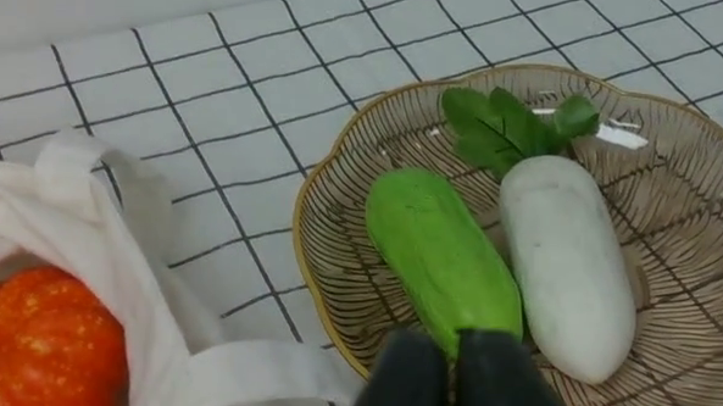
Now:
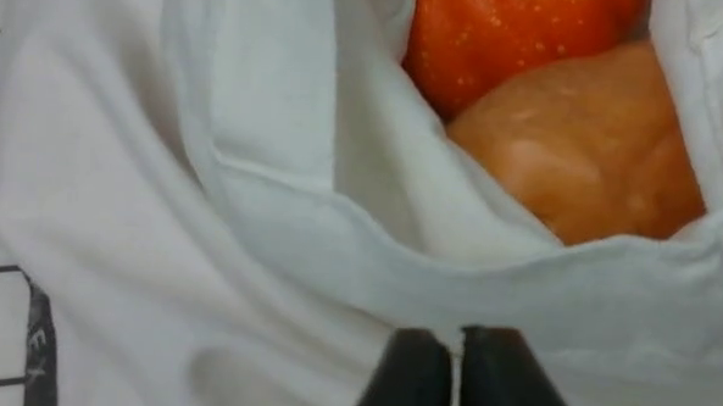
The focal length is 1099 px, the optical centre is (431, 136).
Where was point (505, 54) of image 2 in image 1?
out of view
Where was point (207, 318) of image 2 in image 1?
out of view
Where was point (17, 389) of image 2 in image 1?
out of view
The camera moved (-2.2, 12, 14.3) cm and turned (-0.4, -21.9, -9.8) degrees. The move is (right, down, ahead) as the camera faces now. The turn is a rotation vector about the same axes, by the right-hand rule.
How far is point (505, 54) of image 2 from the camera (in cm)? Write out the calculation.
In image 1: out of view, so can't triangulate
Depth by eye ≈ 29.6 cm
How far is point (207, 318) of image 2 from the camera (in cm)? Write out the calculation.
In image 1: out of view, so can't triangulate
Depth by eye ≈ 23.6 cm
